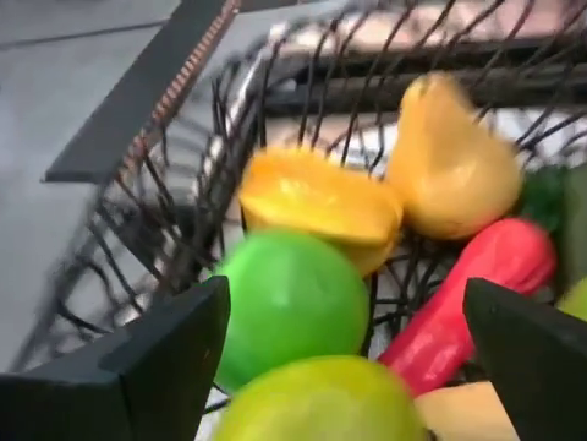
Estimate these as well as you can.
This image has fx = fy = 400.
The forward offset of the basket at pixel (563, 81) from the gripper's fingertips along the gripper's pointing direction is 22cm.
Seen from the hand camera, aiming at the basket calls for a shift up.
Relative to the end effector, the basket falls on the right.
